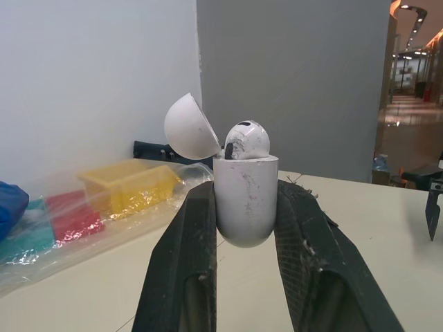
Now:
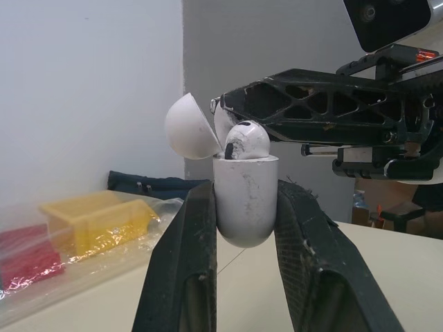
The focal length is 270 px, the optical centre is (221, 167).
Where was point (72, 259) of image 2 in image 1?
[111, 216]
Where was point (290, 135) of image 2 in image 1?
moved
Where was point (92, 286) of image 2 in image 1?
[130, 239]
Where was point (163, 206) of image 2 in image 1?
[187, 170]
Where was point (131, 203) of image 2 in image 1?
[157, 168]
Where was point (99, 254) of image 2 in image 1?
[133, 212]
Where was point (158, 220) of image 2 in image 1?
[183, 182]
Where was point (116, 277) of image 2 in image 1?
[150, 231]
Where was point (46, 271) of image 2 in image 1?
[92, 226]
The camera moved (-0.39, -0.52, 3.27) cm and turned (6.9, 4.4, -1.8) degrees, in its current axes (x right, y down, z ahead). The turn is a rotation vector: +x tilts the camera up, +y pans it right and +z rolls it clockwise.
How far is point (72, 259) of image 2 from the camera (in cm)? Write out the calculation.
Same point in image 1: (111, 216)
Lens distortion: small
Corrected for the turn = (111, 216) rotated by (-6.9, -4.4, 1.8) degrees = (80, 249)
Shift in y = 249 − 259 = -10 px
Pixels from centre = 249 − 167 = 82 px
Depth = (focal length × move down − pixels from centre × move ahead) ÷ shift = (270 × (-0.52) − 82 × 3.27) ÷ (-10) = (-140.4 − 268.14) ÷ (-10) = -408.54 ÷ (-10) = 40.9 cm
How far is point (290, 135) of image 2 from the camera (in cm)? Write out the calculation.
Same point in image 1: it moved, so can't triangulate
Depth ≈ 9.7 cm
